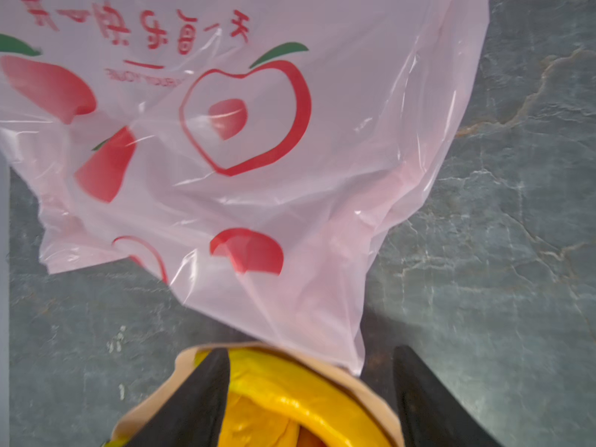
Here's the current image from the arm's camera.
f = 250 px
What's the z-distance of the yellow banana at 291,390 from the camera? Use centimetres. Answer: 15.8 centimeters
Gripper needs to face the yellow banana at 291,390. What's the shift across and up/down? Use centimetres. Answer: Left 0.7 centimeters / down 7.4 centimeters
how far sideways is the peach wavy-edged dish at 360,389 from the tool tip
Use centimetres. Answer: Right 3.6 centimeters
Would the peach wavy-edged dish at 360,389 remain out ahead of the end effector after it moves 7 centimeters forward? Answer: No
